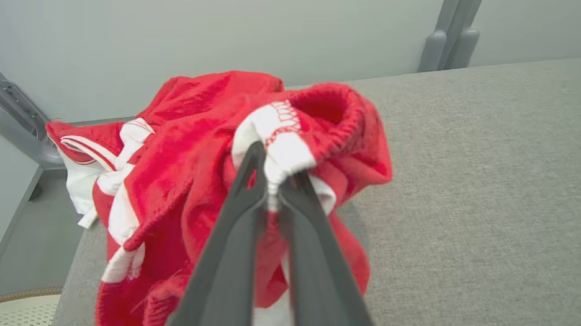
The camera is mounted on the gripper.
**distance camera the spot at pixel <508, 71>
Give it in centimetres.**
36.8 centimetres

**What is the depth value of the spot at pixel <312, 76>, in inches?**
27.2 inches

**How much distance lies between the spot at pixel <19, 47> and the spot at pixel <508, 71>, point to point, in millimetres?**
872 millimetres

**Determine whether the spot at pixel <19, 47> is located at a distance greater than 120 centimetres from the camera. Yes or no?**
no

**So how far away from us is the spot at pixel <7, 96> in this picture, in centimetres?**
59.1 centimetres

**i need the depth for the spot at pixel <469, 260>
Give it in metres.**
0.239 metres

